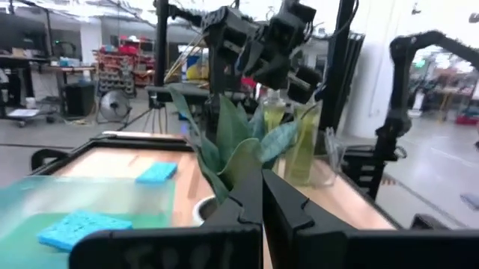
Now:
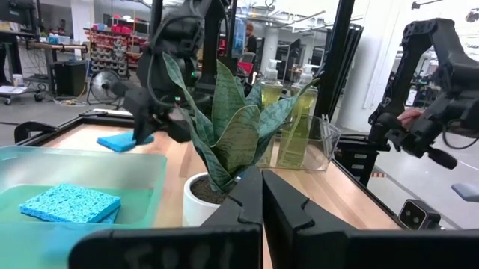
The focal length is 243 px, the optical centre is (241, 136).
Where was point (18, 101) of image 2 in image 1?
[31, 124]
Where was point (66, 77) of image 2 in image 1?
[77, 98]
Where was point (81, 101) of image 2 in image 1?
[90, 121]
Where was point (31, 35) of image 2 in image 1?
[43, 60]
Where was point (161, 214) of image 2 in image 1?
hidden
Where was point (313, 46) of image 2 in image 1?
[316, 55]
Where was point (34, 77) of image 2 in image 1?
[45, 99]
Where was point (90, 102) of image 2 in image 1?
[99, 121]
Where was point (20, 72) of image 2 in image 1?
[33, 95]
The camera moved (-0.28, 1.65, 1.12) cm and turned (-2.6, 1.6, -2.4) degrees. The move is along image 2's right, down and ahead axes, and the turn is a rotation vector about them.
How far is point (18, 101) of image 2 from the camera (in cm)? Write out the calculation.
Same point in image 1: (31, 124)
Lens distortion: small
Corrected for the turn = (31, 124) rotated by (2.6, -1.6, 2.4) degrees = (19, 103)
Disparity in y = 103 - 101 = 2 px, too small to triangulate
Depth ≈ 264.7 cm
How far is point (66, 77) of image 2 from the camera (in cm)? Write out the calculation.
Same point in image 1: (77, 98)
Lens distortion: small
Corrected for the turn = (77, 98) rotated by (2.6, -1.6, 2.4) degrees = (67, 79)
Disparity in y = 79 - 77 = 2 px, too small to triangulate
Depth ≈ 308.0 cm
